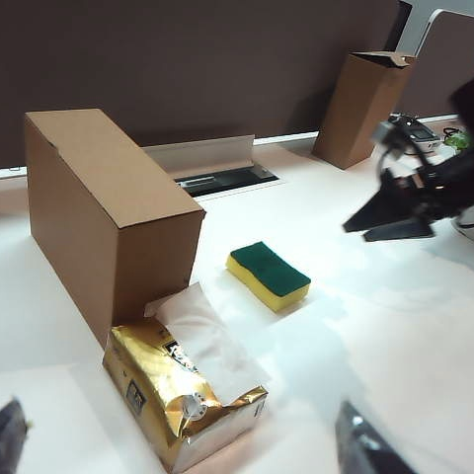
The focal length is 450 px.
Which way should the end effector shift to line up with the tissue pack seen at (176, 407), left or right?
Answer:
left
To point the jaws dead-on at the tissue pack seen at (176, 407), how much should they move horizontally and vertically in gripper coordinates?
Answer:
left by 3.2 cm / down by 23.1 cm
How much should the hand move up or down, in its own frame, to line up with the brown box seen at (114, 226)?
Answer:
down by 9.7 cm
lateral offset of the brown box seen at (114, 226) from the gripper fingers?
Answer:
left by 8.6 cm
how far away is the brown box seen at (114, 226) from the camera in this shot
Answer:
~38.2 cm
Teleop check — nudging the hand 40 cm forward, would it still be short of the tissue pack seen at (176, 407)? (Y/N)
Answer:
N
